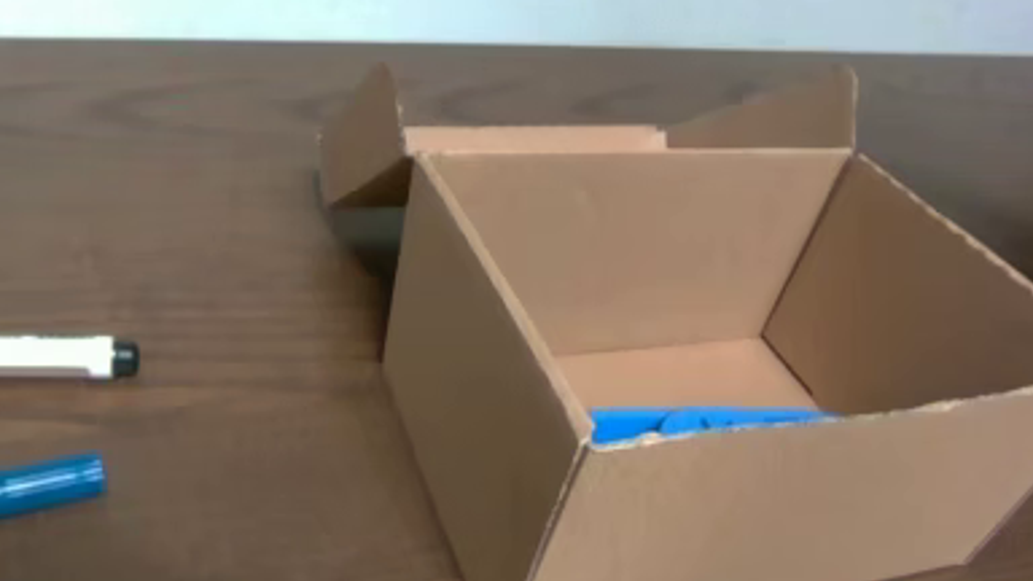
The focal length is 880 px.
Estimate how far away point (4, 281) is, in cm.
37.0
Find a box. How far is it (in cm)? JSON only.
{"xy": [700, 262], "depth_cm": 37.1}
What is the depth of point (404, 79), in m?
0.587
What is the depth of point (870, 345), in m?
0.355
